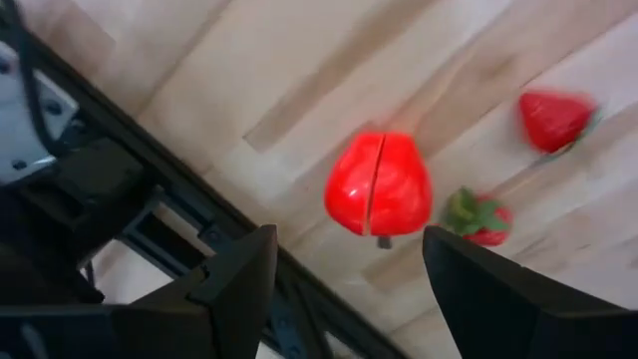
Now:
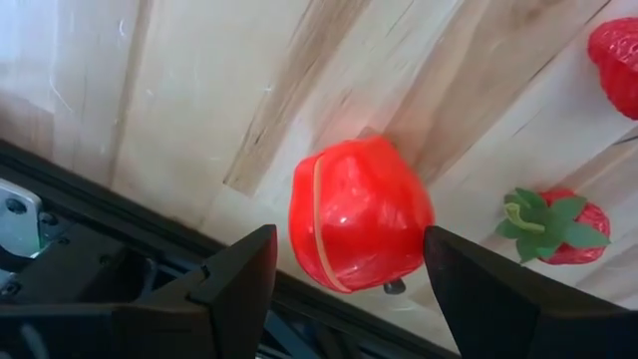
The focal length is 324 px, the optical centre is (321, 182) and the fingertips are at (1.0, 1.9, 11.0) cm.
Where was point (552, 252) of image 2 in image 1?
[475, 231]
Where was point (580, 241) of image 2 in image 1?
[494, 228]
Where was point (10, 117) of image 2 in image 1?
[73, 33]
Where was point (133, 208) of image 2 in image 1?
[152, 141]
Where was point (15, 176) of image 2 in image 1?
[65, 82]
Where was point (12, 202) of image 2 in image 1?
[52, 103]
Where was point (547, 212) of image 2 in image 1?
[478, 206]
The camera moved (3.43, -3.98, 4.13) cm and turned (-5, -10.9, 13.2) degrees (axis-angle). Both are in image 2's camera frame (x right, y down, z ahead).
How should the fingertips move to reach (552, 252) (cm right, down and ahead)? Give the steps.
In image 1: (475, 231)
Lens distortion: small
Corrected for the turn = (475, 231) rotated by (5, 10.9, -13.2) degrees = (563, 159)
Parallax in y = 159 - 252 = -93 px
Pixels from centre = 159 - 182 = -23 px
Depth = (focal length * move down - pixels from centre * move ahead) / parallax = (324 * (-3.98) - (-23) * 4.13) / (-93) = (-1289.52 - (-94.99)) / (-93) = -1194.53 / (-93) = 12.8 cm
Right of the camera = (x - centre x) * depth / focal length = (552 - 321) * 12.8 / 324 = 9.1 cm
Down from the camera = (y - centre y) * depth / focal length = (252 - 182) * 12.8 / 324 = 2.8 cm
Offset = (right, down, depth) - fingertips = (9.1, 2.8, 12.8) - (1.0, 1.9, 11.0) = (8.1, 0.9, 1.8) cm
If I closed now, would that point be between the fingertips? no
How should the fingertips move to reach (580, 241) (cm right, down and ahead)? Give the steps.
In image 1: (494, 228)
Lens distortion: small
Corrected for the turn = (494, 228) rotated by (5, 10.9, -13.2) degrees = (586, 150)
Parallax in y = 150 - 241 = -91 px
Pixels from centre = 150 - 182 = -32 px
Depth = (focal length * move down - pixels from centre * move ahead) / parallax = (324 * (-3.98) - (-32) * 4.13) / (-91) = (-1289.52 - (-132.16)) / (-91) = -1157.36 / (-91) = 12.7 cm
Right of the camera = (x - centre x) * depth / focal length = (580 - 321) * 12.7 / 324 = 10.2 cm
Down from the camera = (y - centre y) * depth / focal length = (241 - 182) * 12.7 / 324 = 2.3 cm
Offset = (right, down, depth) - fingertips = (10.2, 2.3, 12.7) - (1.0, 1.9, 11.0) = (9.2, 0.4, 1.7) cm
If I closed now, would that point be between the fingertips? no
